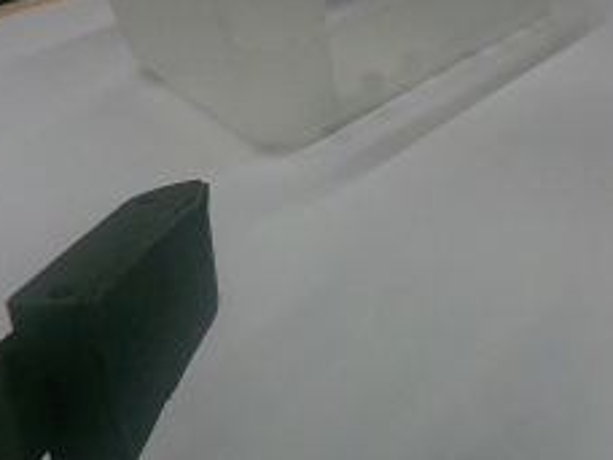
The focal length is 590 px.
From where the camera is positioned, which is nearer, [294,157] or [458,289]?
[458,289]

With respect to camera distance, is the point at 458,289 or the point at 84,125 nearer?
the point at 458,289

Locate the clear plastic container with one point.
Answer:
[329,4]

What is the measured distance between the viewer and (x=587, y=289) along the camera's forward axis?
7.24 inches

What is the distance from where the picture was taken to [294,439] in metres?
0.159

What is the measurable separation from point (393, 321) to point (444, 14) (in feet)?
0.526

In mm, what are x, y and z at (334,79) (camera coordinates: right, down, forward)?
(12, -63, 246)

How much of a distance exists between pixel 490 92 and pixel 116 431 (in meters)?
0.253

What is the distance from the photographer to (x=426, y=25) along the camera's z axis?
10.44 inches

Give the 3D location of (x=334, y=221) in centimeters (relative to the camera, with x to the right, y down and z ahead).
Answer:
(1.1, -0.3, 22.3)

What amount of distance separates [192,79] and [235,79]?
42 mm

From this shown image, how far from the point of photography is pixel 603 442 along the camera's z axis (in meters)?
0.144

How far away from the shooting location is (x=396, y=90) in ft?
0.904

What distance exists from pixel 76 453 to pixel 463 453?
10.4cm

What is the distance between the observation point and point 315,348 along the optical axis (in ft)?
0.592

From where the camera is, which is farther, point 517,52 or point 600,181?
point 517,52

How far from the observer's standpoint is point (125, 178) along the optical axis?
259mm

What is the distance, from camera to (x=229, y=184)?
24.8cm
